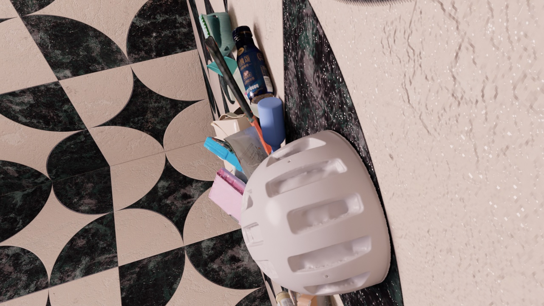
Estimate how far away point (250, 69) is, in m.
0.771
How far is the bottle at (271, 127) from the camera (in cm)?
78.7
